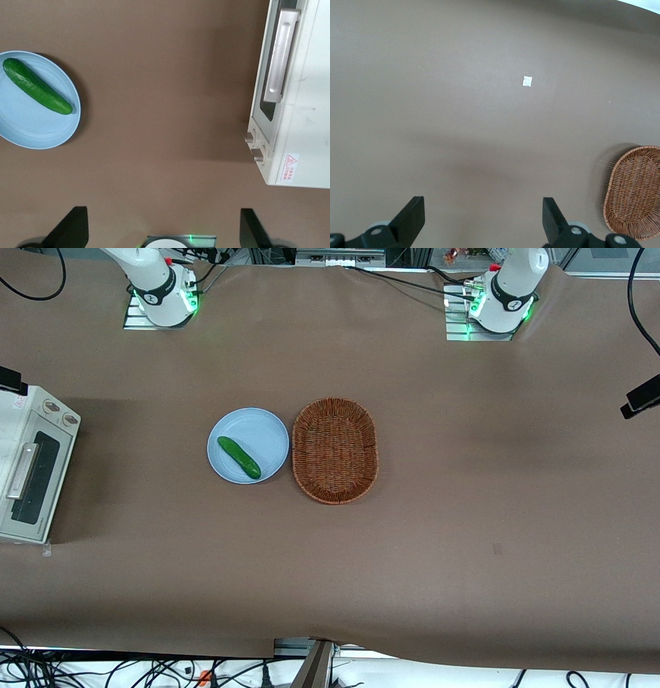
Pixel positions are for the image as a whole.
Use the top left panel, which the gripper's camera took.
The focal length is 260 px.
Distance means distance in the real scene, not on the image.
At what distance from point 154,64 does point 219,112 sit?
183 millimetres

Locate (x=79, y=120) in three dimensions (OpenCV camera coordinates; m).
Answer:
(-0.193, -0.009, 0.599)

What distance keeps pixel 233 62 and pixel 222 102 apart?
9.3 centimetres

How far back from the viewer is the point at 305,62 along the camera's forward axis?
341 millimetres

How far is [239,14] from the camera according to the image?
509mm

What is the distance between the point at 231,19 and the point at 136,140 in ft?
1.15

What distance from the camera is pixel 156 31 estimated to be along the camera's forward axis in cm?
53.4

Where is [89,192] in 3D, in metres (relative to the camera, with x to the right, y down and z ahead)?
(-0.199, 0.180, 0.703)

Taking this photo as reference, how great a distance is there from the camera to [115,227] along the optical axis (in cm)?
74.5

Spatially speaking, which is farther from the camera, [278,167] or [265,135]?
[265,135]

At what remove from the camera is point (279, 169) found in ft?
1.34

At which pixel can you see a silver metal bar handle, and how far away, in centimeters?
(281,56), 35.7 centimeters

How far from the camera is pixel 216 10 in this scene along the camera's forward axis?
510mm

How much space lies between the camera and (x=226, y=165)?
0.65m

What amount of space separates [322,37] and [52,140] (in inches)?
22.93

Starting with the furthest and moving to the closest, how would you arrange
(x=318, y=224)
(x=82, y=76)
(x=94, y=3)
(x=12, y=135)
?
(x=318, y=224) → (x=12, y=135) → (x=82, y=76) → (x=94, y=3)

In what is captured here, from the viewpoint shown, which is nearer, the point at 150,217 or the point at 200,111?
the point at 200,111

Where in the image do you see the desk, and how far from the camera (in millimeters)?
(169, 59), 556 millimeters

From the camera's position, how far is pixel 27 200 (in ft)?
2.38
